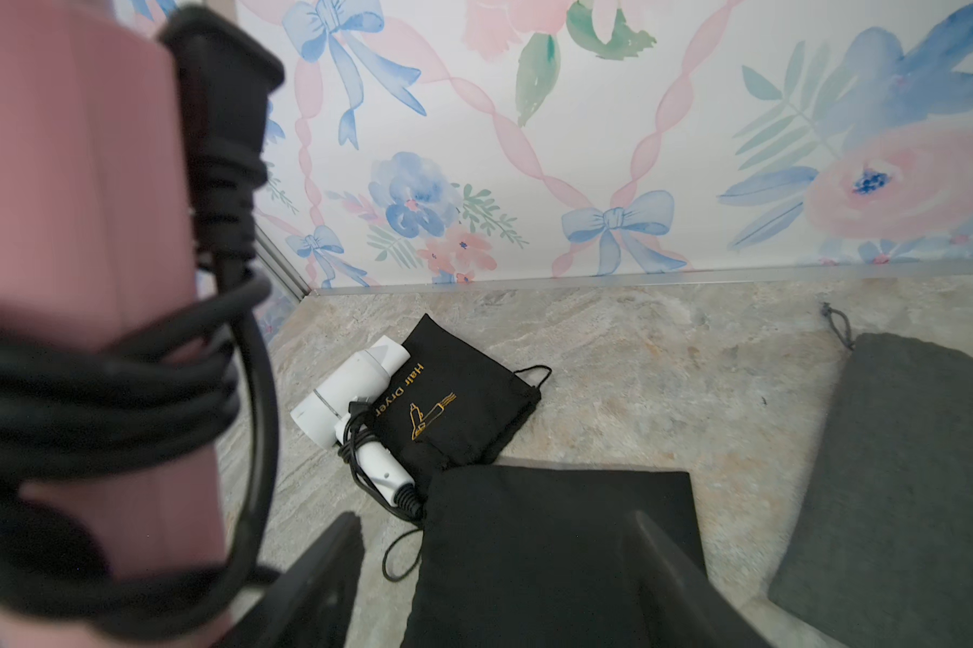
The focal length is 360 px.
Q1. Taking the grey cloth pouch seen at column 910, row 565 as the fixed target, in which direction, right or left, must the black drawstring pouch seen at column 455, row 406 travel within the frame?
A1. Right

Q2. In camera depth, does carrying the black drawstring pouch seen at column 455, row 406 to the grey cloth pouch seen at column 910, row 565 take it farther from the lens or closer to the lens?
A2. Closer

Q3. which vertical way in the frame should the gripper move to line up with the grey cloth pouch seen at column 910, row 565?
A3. Down

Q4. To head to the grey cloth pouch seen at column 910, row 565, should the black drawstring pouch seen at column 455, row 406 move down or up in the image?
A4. Down

